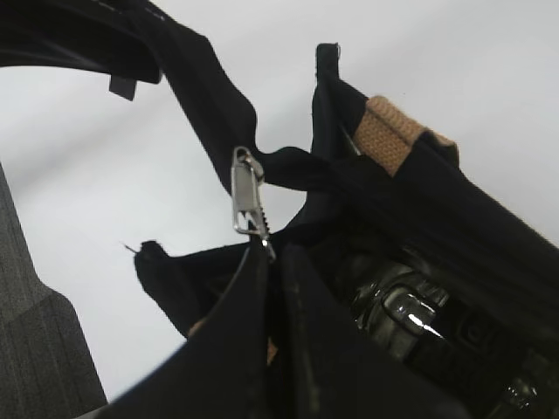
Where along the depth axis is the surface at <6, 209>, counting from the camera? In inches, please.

It's about 58.6 inches away.

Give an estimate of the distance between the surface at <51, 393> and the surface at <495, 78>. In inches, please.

Around 54.5 inches, point to point.

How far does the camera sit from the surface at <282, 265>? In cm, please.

I'd say 10.6 centimetres.

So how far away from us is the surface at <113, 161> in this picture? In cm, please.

It's roughly 46.7 centimetres from the lens.

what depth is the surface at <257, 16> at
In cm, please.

48.9 centimetres.

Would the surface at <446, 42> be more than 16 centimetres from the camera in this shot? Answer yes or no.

yes

